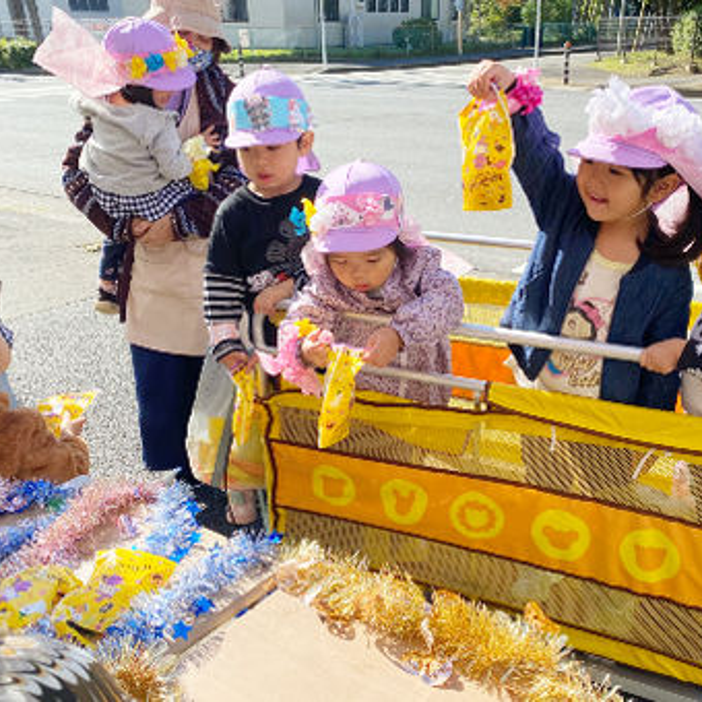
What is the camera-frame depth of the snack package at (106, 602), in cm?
165.0
